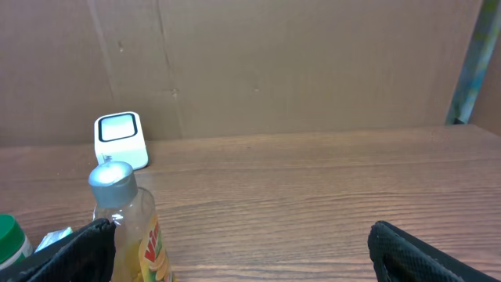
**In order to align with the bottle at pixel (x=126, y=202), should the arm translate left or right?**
The bottle at pixel (x=126, y=202)? left.

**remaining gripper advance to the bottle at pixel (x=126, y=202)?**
8.0 cm ahead.

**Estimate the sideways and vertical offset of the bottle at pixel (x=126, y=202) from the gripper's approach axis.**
You'd move 9.1 cm to the left and 5.0 cm down.

